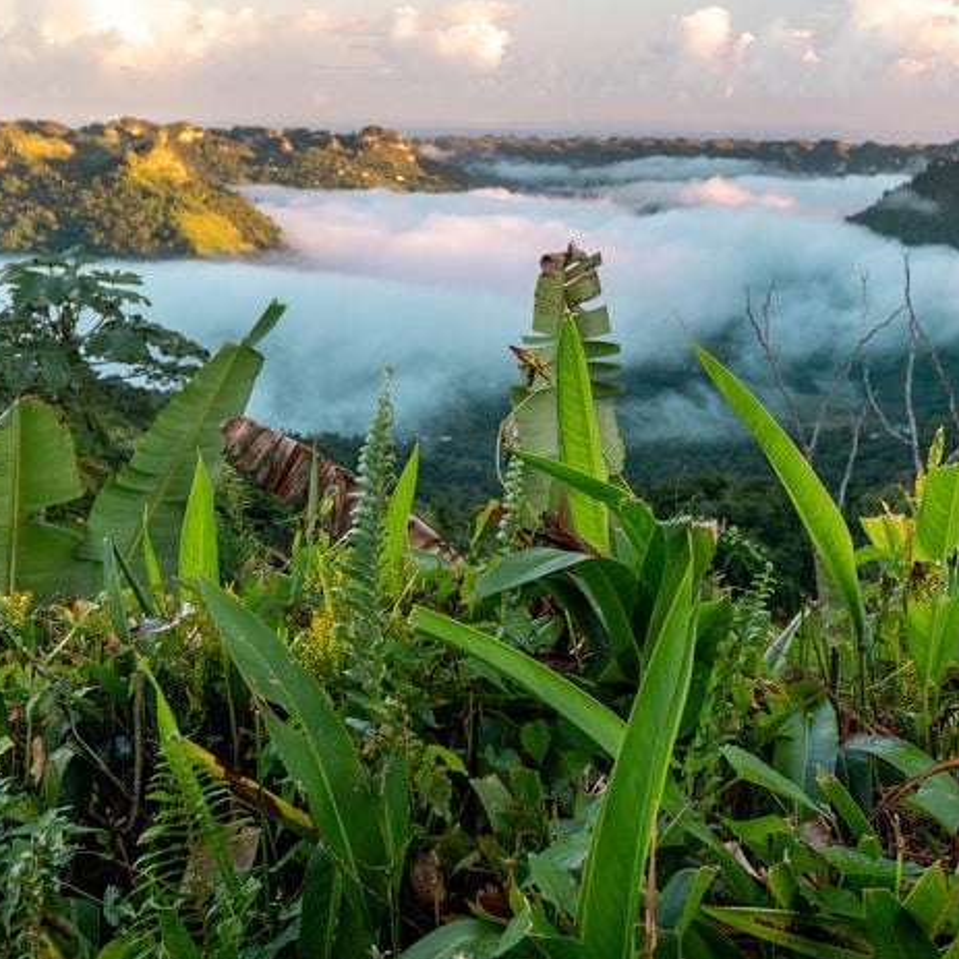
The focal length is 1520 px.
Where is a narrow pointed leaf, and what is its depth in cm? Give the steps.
Location: (800, 493)
Edge pixels: (701, 346), (862, 641)
Span in pixels = sqrt((862 - 701)^2 + (641 - 346)^2) = 336 px
True span ≈ 42.0 cm
Depth = focal length * true span / span in pixels = 1520 * 42.0 / 336 = 190.0 cm
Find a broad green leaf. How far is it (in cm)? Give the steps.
Location: (311, 744)
Edge pixels: (210, 585), (388, 897)
Span in pixels = sqrt((388 - 210)^2 + (897 - 585)^2) = 359 px
True span ≈ 40.9 cm
Depth = focal length * true span / span in pixels = 1520 * 40.9 / 359 = 173.2 cm
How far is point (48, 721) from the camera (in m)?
1.83
